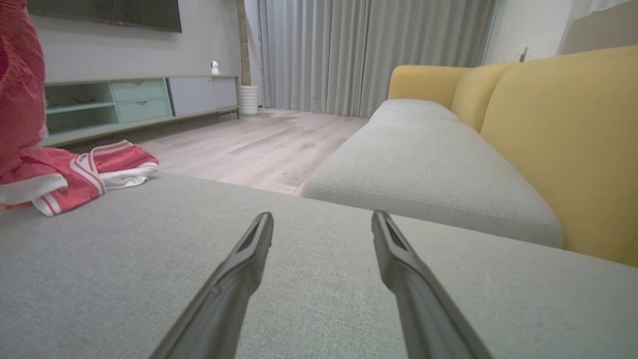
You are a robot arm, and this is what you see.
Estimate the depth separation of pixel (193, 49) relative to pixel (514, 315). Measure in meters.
About 2.40 metres
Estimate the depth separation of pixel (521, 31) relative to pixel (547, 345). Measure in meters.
About 1.60 metres
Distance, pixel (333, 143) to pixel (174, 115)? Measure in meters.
About 1.44 metres
